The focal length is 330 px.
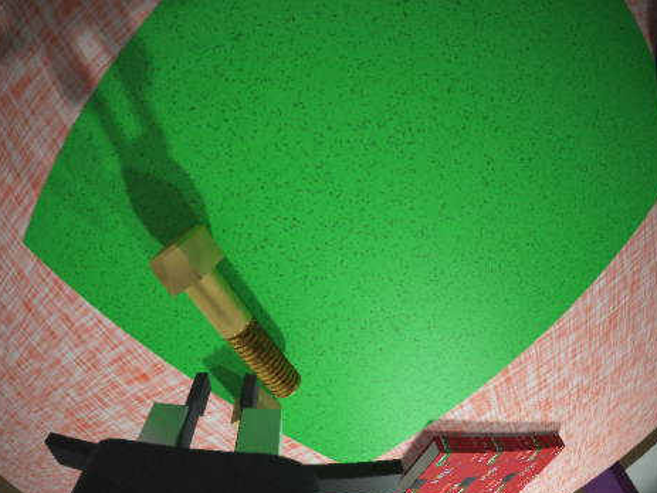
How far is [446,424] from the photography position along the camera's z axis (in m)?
0.228

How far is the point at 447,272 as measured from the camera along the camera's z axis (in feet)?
0.589

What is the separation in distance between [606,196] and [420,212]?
14.5 cm

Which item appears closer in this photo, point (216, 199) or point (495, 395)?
point (216, 199)

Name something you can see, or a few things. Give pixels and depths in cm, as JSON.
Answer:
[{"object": "bolt", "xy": [222, 306], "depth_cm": 14.8}, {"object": "book", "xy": [468, 475], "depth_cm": 23.5}]

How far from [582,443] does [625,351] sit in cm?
15.7

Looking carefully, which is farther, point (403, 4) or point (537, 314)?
point (537, 314)

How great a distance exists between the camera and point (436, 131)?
153mm

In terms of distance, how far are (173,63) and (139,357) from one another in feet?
0.577

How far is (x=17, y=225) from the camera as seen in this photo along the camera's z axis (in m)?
0.144

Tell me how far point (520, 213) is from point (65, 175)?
256 mm

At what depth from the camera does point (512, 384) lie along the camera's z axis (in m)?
0.220

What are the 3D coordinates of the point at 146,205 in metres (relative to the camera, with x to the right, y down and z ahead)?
(-0.092, -0.023, 0.152)

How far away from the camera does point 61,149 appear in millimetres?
135

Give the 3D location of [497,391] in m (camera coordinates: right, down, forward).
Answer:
(0.135, 0.109, 0.221)

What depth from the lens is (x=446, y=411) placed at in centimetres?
22.1

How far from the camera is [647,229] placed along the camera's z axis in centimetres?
18.5
